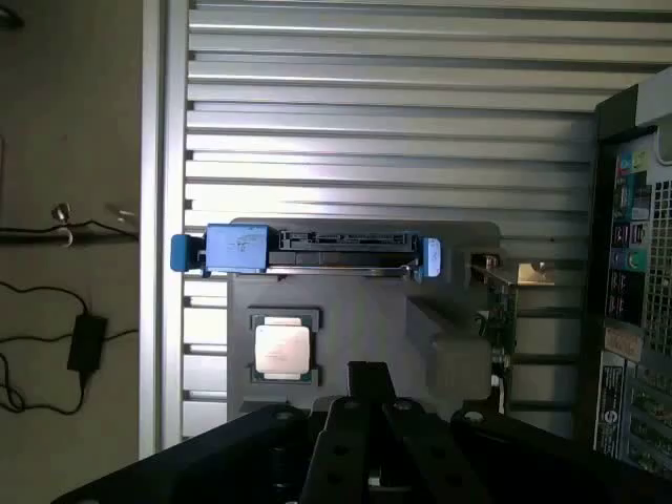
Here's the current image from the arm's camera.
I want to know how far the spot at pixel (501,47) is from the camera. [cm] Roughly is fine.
Roughly 33 cm
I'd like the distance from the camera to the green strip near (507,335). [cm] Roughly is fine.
Roughly 26 cm
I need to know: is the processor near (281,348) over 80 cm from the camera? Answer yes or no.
No
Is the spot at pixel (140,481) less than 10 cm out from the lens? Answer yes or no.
Yes
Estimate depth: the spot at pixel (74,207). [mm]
Roughly 1186 mm
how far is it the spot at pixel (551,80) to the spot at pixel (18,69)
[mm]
Roughly 1435 mm
